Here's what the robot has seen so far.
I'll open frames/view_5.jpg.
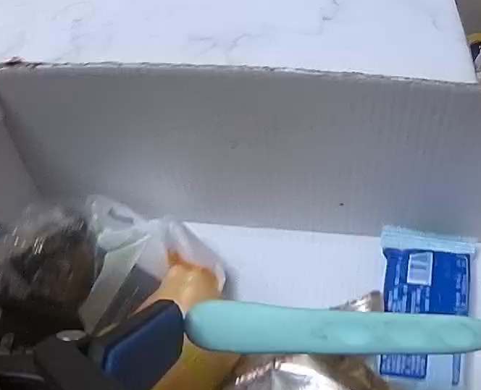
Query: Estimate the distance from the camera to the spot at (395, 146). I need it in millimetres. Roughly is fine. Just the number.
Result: 221
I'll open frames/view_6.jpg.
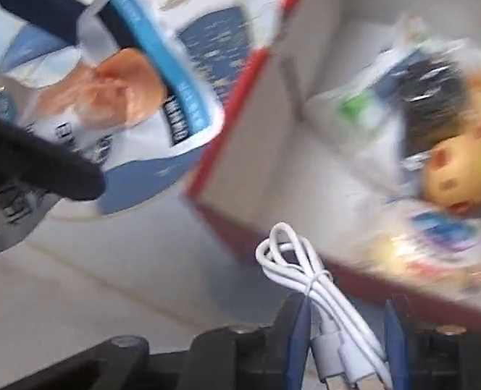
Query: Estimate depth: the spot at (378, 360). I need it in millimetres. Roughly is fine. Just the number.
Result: 122
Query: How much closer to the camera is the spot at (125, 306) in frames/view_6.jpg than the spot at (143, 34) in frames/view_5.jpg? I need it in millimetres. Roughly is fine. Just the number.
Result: 72
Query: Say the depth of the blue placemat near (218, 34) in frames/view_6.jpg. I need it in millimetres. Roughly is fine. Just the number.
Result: 412
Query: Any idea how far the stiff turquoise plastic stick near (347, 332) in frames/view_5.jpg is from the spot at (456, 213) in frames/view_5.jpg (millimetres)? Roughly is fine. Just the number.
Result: 144
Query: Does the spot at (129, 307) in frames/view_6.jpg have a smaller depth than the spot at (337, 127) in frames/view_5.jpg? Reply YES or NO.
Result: NO
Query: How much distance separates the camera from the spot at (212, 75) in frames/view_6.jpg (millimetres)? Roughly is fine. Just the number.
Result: 398
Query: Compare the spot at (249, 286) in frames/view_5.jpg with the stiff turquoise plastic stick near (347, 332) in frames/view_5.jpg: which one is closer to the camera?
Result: stiff turquoise plastic stick near (347, 332) in frames/view_5.jpg
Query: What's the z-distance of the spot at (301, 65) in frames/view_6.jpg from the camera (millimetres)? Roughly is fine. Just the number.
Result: 315
